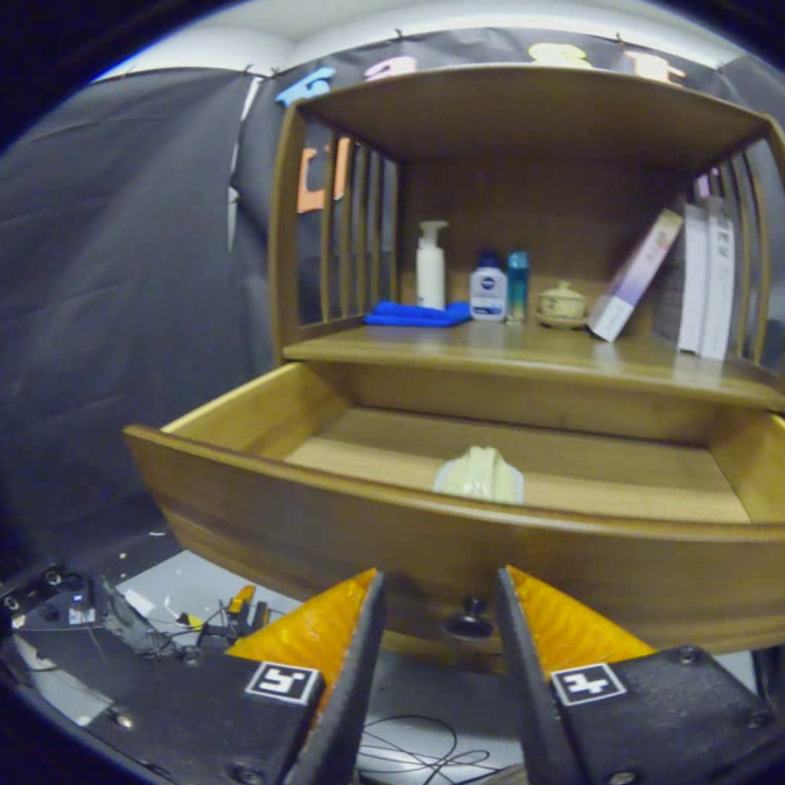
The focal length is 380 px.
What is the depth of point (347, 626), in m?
0.099
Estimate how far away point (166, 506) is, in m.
0.238
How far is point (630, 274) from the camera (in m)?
0.407
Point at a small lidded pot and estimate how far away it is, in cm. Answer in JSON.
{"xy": [562, 303], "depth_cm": 52.1}
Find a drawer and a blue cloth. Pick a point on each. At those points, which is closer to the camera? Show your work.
Drawer: at (341, 531), depth ≈ 16.8 cm
Blue cloth: at (419, 314), depth ≈ 53.1 cm
Compare the depths: 16.8 < 53.1
Closer to the camera: drawer
